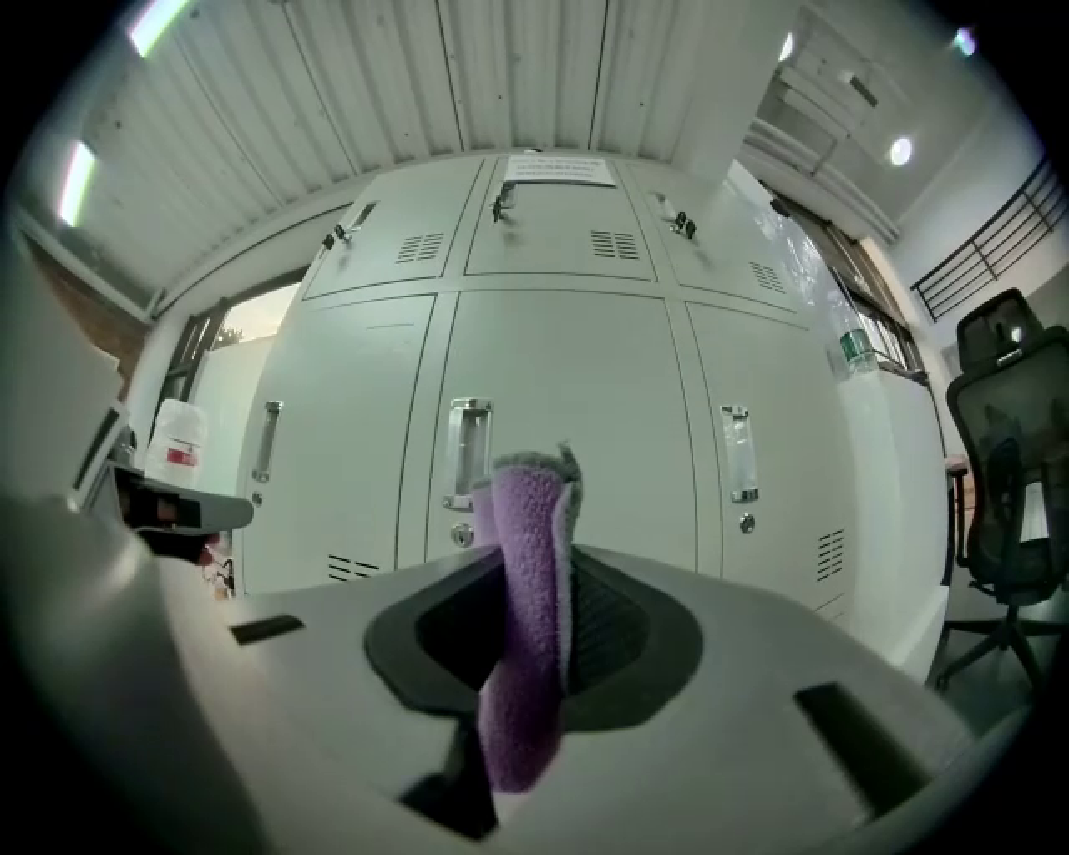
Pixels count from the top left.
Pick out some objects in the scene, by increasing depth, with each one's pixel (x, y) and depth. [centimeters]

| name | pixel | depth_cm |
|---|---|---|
| grey metal locker cabinet | [598, 374] | 25.6 |
| grey metal locker cabinet | [548, 227] | 32.2 |
| grey metal locker cabinet | [406, 221] | 34.1 |

